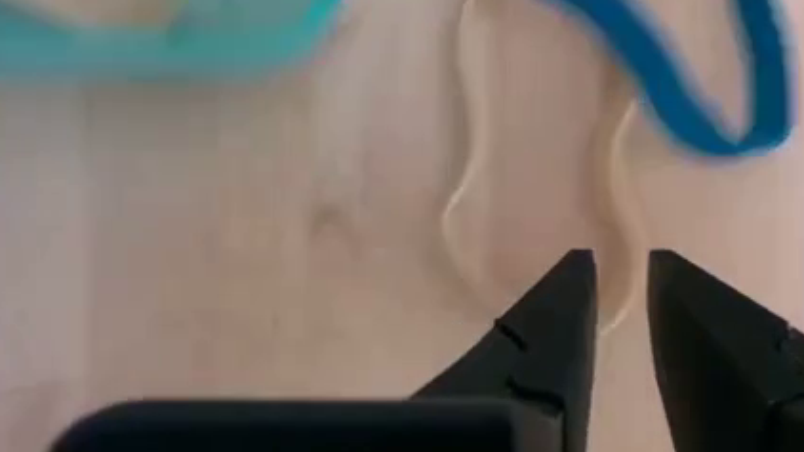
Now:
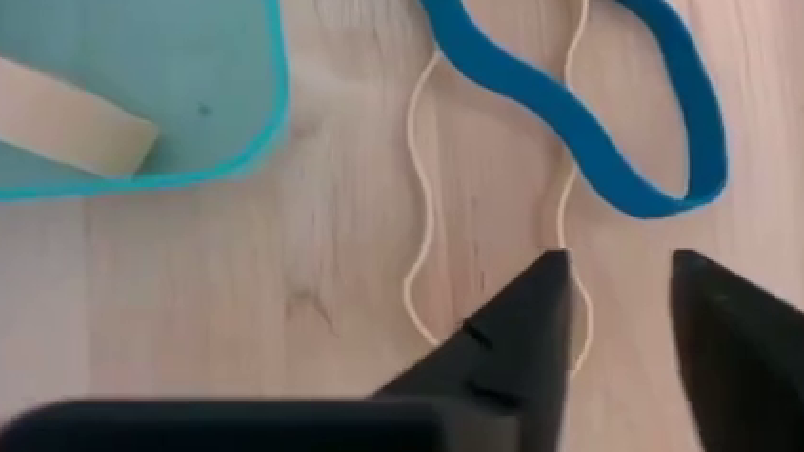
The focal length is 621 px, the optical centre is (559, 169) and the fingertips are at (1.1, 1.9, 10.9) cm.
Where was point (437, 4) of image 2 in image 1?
out of view
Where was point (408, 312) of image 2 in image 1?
[446, 242]
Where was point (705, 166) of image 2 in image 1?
[770, 110]
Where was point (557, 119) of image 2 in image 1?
[626, 37]
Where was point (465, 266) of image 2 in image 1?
[511, 197]
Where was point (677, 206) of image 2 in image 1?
[740, 149]
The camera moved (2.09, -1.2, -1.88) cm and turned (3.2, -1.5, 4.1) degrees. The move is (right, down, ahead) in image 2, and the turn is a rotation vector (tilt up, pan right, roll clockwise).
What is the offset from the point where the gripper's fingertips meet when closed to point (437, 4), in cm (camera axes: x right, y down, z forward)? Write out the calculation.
Same point in image 1: out of view, so can't triangulate
Depth ~ 17.7 cm
Right of the camera = (x - centre x) * depth / focal length = (437 - 559) * 17.7 / 621 = -3.5 cm
Down from the camera = (y - centre y) * depth / focal length = (4 - 169) * 17.7 / 621 = -4.7 cm
Offset = (right, down, depth) - fingertips = (-3.5, -4.7, 17.7) - (1.1, 1.9, 10.9) = (-4.6, -6.6, 6.8) cm
Between the fingers? no
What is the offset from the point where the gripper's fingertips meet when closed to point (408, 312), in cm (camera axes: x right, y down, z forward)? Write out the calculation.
Same point in image 1: (446, 242)
Lens distortion: small
With the camera's turn undone = (446, 242) rotated by (-3.2, 1.5, -4.1) degrees = (469, 284)
Parallax in x = 469 - 408 = 61 px
Pixels from centre = 469 - 559 = -90 px
Depth = (focal length * move right - pixels from centre * move ahead) / parallax = (621 * 2.09 - (-90) * (-1.88)) / 61 = (1297.89 - 169.2) / 61 = 1128.69 / 61 = 18.5 cm
Right of the camera = (x - centre x) * depth / focal length = (408 - 559) * 18.5 / 621 = -4.5 cm
Down from the camera = (y - centre y) * depth / focal length = (312 - 169) * 18.5 / 621 = 4.3 cm
Offset = (right, down, depth) - fingertips = (-4.5, 4.3, 18.5) - (1.1, 1.9, 10.9) = (-5.6, 2.4, 7.6) cm
Between the fingers? no
